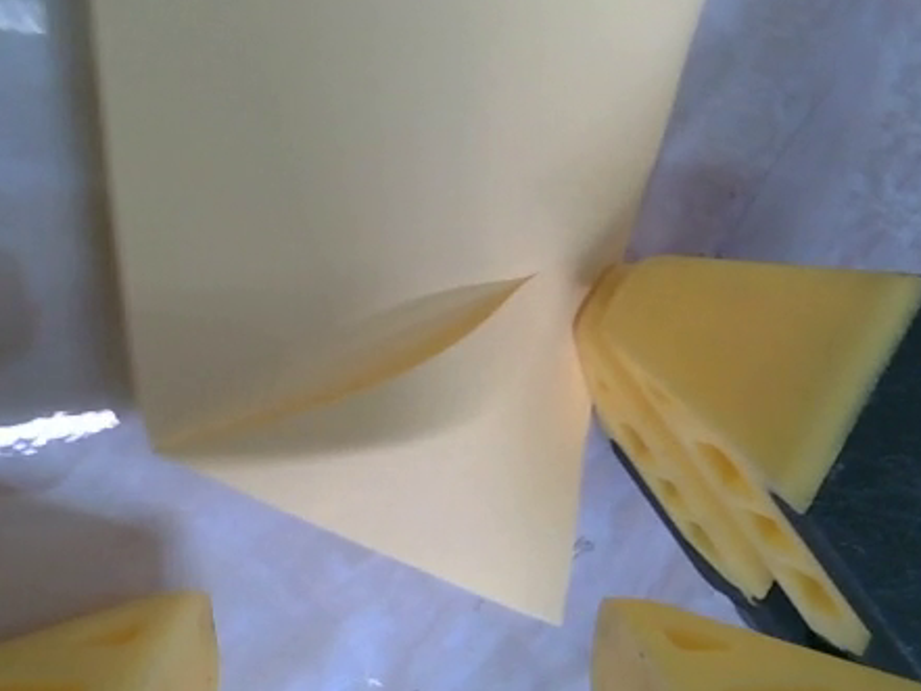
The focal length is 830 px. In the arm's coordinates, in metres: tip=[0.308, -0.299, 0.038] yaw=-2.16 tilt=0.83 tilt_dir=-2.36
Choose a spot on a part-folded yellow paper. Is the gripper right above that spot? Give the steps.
Part-folded yellow paper: pixel (393, 51)
Spot straight below the gripper: (279, 531)
Offset right in the image ≈ 0.021 m
Offset up in the image ≈ 0.057 m
Image right, in the arm's axes = (cos(yaw), sin(yaw)) = (cos(-2.16), sin(-2.16)) = (-0.556, -0.831)
Image up, in the arm's axes = (-sin(yaw), cos(yaw)) = (0.831, -0.556)
Move = offset right × image right + offset up × image up = 0.021 × (-0.556, -0.831) + 0.057 × (0.831, -0.556) = (0.036, -0.049) m
Goal = tip + move = (0.308, -0.299) + (0.036, -0.049) = (0.344, -0.348) m
Distance to move = √(0.036² + (-0.049)²) = 0.061 m
Lined up (within 0.02 m)? 0.061 ≥ 0.02, so no
